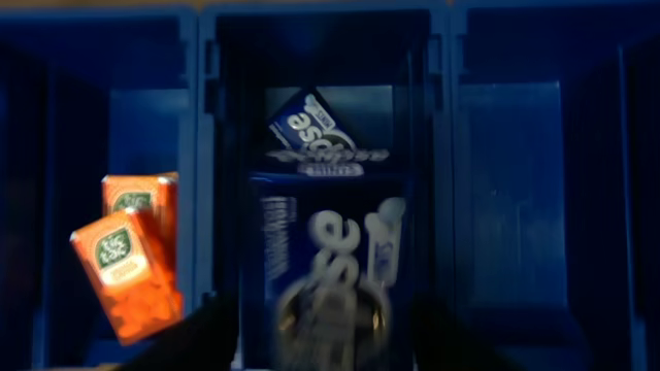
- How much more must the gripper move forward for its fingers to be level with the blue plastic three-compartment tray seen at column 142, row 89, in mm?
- 138 mm
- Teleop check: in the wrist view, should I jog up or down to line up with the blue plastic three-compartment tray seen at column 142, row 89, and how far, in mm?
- Up: 30 mm
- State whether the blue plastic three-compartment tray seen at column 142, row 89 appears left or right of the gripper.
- Left
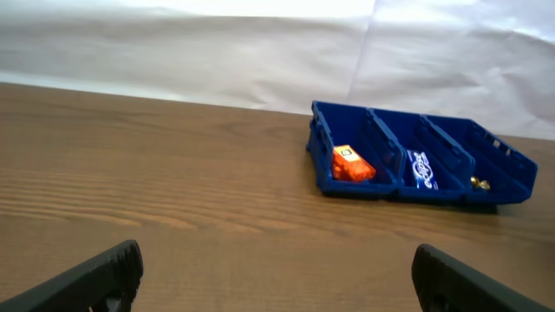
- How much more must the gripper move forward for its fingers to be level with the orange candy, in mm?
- 274 mm
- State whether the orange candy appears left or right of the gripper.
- Right
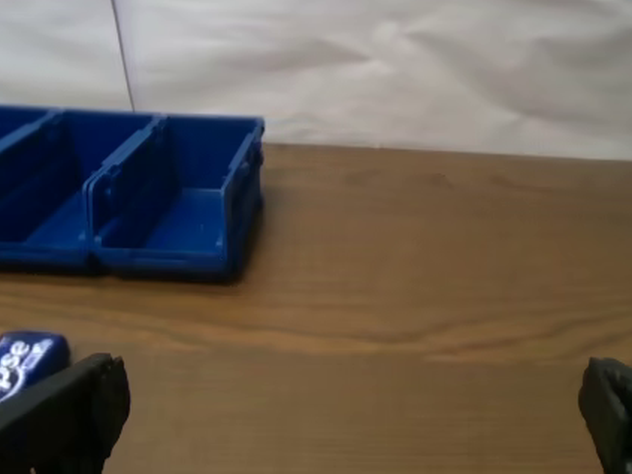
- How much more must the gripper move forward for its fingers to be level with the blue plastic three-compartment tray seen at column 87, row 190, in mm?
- 231 mm
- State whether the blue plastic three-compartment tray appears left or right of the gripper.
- Left
